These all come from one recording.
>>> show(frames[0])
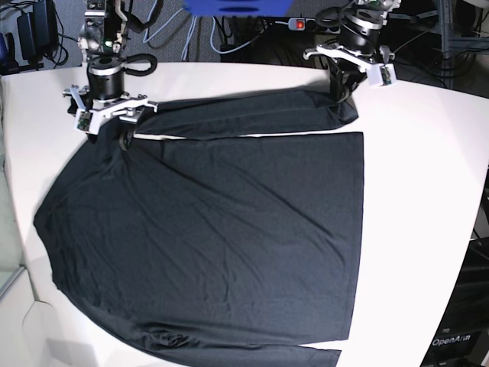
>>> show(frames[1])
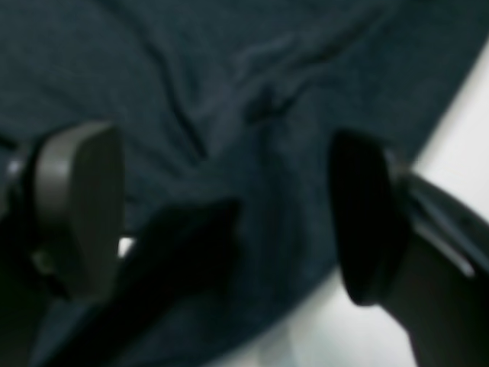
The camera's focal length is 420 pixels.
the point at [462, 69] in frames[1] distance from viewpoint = 19 cm
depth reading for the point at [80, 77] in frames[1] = 19 cm
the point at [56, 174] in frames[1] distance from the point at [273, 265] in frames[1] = 10 cm
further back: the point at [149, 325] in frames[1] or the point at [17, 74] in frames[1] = the point at [17, 74] in frames[1]
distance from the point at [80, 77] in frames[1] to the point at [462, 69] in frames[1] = 17 cm
